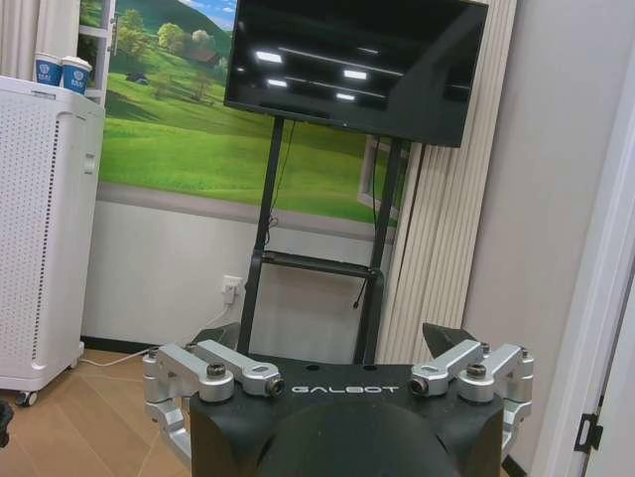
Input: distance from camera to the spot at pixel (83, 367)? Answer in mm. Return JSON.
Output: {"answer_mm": 1625}
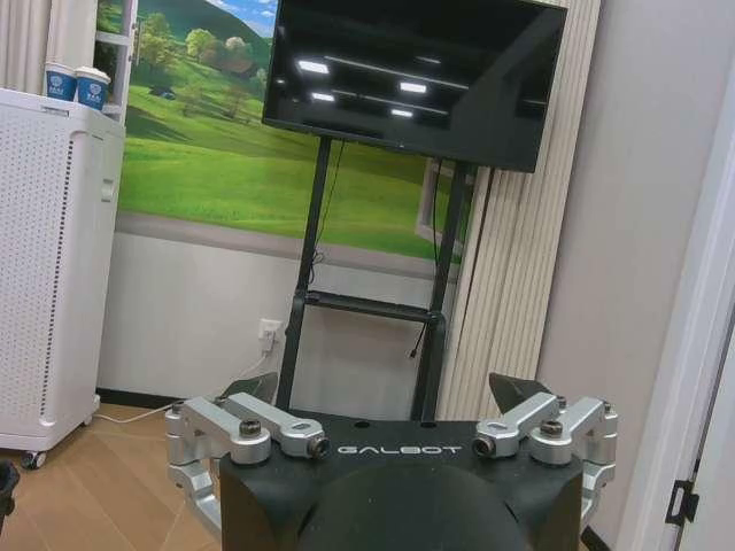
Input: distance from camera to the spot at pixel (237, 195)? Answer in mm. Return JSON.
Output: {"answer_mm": 1757}
